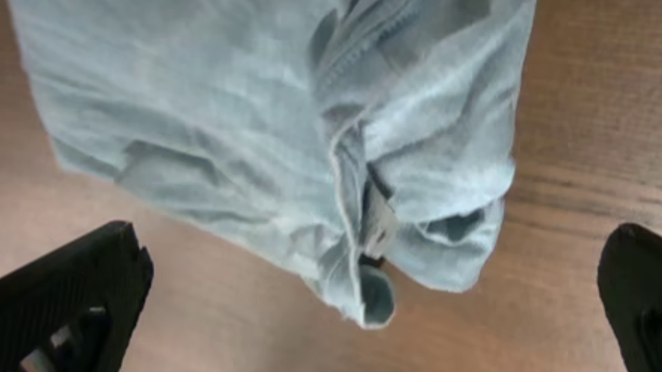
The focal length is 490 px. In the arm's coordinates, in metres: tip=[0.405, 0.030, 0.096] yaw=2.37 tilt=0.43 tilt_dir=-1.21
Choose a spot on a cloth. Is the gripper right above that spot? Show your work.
Cloth: pixel (275, 21)
Spot straight below the gripper: (456, 171)
Offset right in the image ≈ -0.057 m
Offset up in the image ≈ 0.047 m
Image right, in the arm's axes = (cos(yaw), sin(yaw)) = (cos(2.37), sin(2.37)) = (-0.717, 0.697)
Image up, in the arm's axes = (-sin(yaw), cos(yaw)) = (-0.697, -0.717)
Move = offset right · image right + offset up · image up = -0.057 · (-0.717, 0.697) + 0.047 · (-0.697, -0.717) = (0.008, -0.073) m
Target = tip + move = (0.405, 0.030) + (0.008, -0.073) = (0.413, -0.043) m
Distance to move = √(0.008² + (-0.073)²) = 0.073 m
Lined up (within 0.02 m)? 0.073 ≥ 0.02, so no
